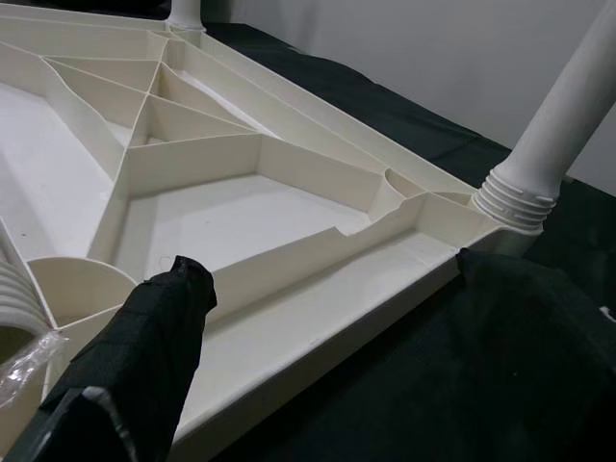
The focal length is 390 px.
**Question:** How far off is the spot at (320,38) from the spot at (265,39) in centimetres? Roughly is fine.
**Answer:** 11 cm

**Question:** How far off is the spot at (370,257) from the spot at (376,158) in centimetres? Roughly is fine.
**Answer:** 13 cm

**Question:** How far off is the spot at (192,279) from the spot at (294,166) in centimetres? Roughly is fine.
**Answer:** 22 cm

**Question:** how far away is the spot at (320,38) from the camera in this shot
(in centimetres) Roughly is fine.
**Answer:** 74 cm

